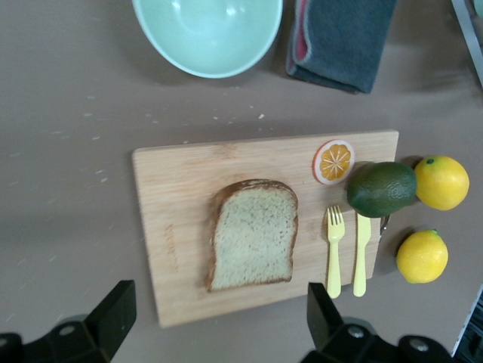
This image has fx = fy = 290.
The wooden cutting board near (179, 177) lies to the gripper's left.
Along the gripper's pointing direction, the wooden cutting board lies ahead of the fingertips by 0.16 meters.
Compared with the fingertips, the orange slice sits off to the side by 0.12 meters to the right.
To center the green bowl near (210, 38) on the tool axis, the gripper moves 0.02 meters to the left and 0.18 meters up.
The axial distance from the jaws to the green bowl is 0.13 meters.
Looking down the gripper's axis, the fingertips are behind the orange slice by 0.20 meters.
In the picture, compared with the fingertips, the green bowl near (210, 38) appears higher.
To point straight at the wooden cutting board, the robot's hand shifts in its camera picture up.
